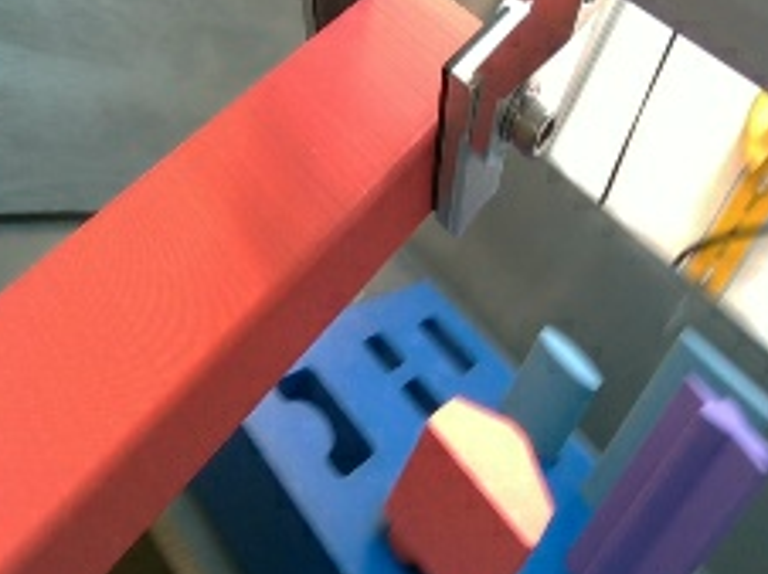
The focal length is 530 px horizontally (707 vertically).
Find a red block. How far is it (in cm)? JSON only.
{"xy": [470, 507], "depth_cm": 20.4}
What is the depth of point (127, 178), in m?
0.377
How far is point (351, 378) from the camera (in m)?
0.298
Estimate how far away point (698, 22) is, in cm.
6.2
